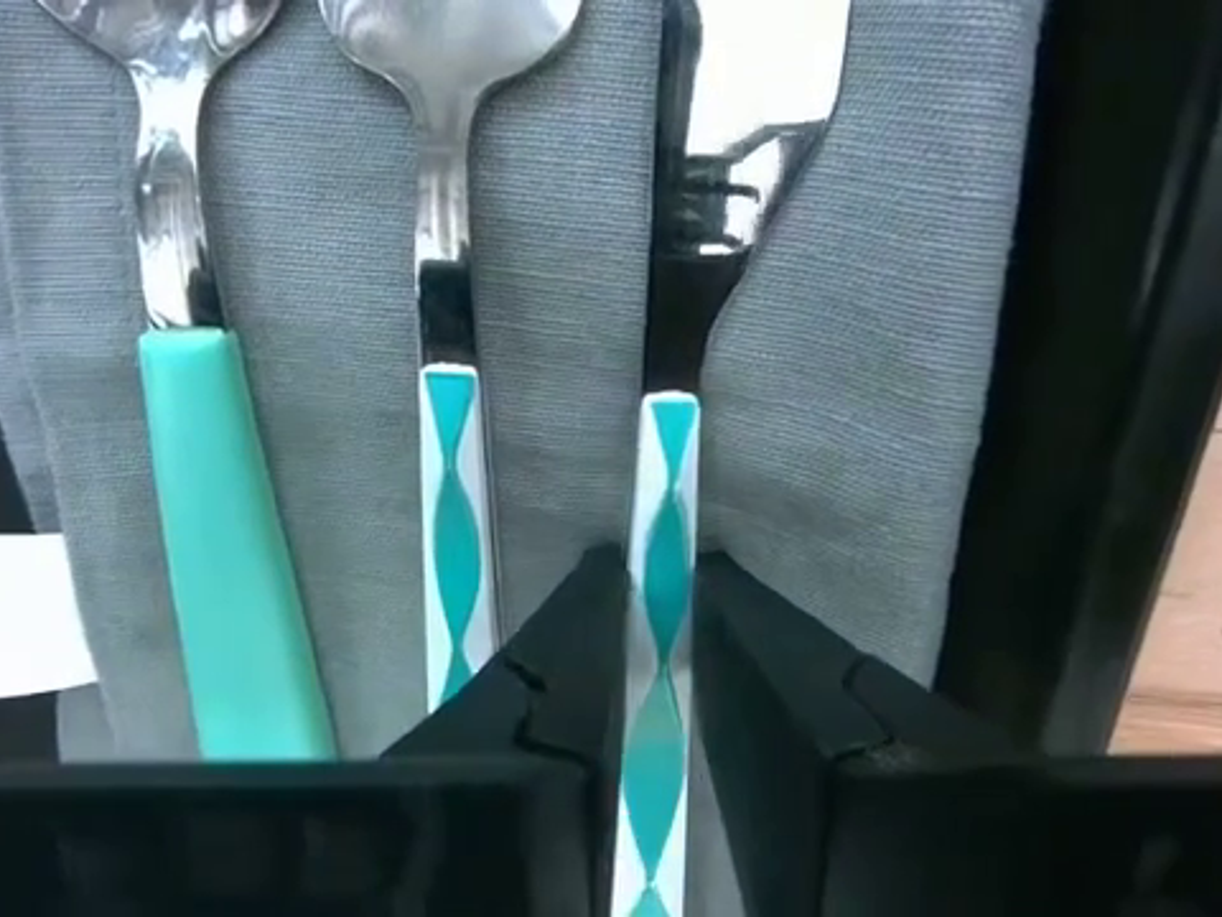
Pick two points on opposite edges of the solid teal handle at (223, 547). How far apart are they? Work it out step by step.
Real span ≈ 1.5 cm
Edge pixels: (169, 560), (283, 535)
Span in the image = √((283 − 169)² + (560 − 535)²) = 117 px
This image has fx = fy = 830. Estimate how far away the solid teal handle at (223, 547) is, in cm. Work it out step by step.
Distance = focal length × real span / span in the image = 830 × 1.5 / 117 = 10.6 cm
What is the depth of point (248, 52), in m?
0.094
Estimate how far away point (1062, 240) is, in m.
0.083
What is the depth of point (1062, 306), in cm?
8.4
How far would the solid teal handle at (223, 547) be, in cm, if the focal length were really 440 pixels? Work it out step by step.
Distance = focal length × real span / span in the image = 440 × 1.5 / 117 = 5.6 cm
